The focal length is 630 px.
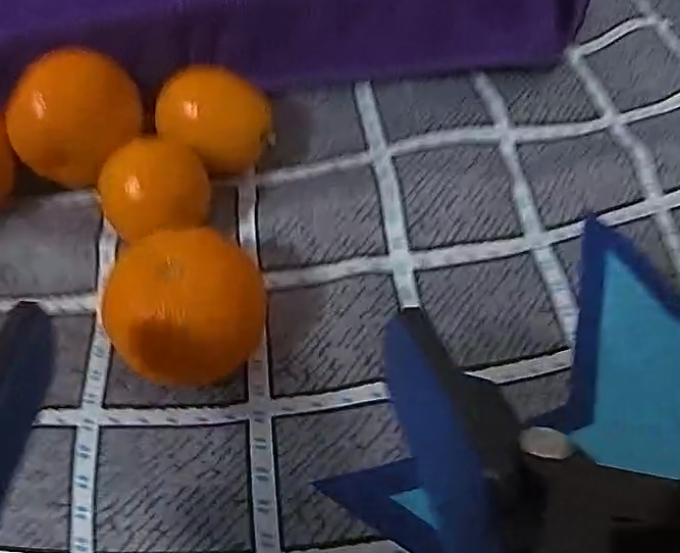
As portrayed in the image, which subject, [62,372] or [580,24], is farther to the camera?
[580,24]

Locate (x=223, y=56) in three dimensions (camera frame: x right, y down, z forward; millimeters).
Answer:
(-37, -72, 194)

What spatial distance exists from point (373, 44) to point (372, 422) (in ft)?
0.400

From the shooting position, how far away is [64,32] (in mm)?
177

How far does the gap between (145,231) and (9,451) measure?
0.090 meters

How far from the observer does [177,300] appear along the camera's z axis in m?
0.140

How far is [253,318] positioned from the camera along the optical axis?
0.484ft

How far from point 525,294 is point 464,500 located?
0.095 metres

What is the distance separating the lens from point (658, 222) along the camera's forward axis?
17.7cm

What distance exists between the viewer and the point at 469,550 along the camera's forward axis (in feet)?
0.258

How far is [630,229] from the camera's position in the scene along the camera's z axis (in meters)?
0.177

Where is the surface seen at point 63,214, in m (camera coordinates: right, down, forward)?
(-0.086, -0.018, 0.183)

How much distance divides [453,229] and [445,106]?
4.8cm

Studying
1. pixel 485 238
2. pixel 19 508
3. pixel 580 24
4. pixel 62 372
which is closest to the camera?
pixel 19 508

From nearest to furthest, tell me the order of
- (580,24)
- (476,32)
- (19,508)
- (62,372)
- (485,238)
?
(19,508) < (62,372) < (485,238) < (476,32) < (580,24)

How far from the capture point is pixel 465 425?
0.287 ft

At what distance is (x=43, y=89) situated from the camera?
0.163 metres

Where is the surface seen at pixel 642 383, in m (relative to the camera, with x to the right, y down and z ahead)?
(0.082, 0.031, 0.154)

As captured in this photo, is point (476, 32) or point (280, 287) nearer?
point (280, 287)

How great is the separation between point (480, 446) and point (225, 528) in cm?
7.6

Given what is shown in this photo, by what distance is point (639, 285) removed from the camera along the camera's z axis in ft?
0.553

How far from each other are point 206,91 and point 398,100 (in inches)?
2.62

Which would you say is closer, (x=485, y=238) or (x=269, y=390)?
(x=269, y=390)
